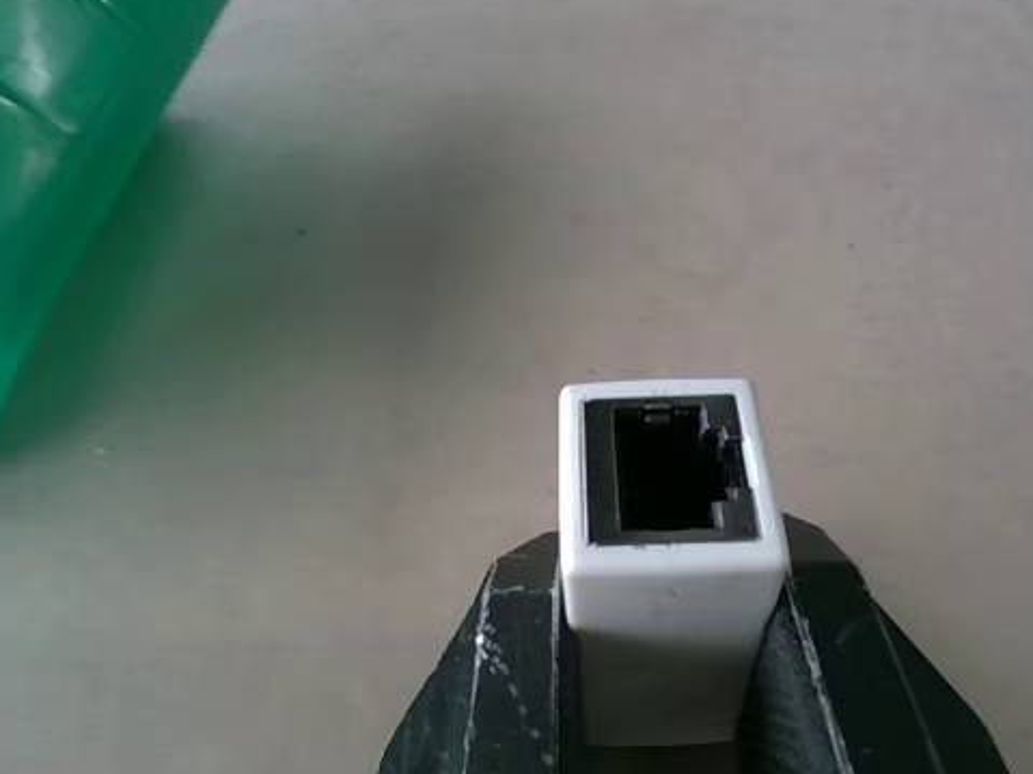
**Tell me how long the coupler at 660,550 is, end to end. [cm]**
3.6 centimetres

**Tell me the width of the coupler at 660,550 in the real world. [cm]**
1.9 centimetres

